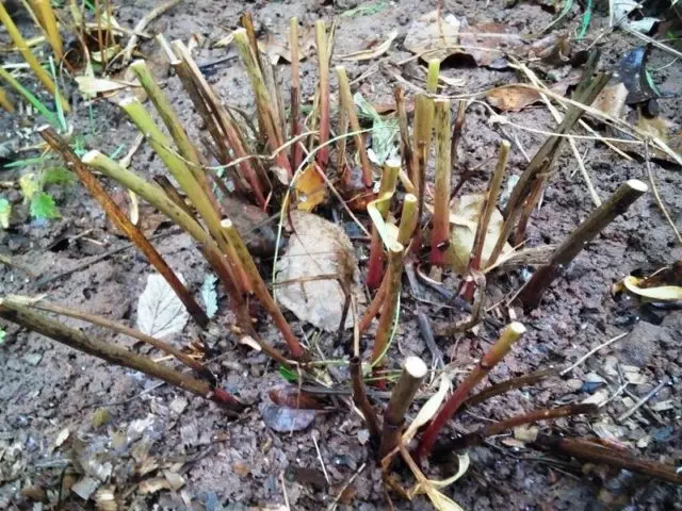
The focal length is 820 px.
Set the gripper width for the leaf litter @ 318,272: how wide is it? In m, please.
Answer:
That'd be about 0.051 m.
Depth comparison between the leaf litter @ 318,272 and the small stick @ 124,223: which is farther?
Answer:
The leaf litter, by depth.
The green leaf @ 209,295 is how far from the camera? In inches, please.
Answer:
Around 20.6 in.
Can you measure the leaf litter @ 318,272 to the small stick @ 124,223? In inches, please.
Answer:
I'd say 5.2 in.
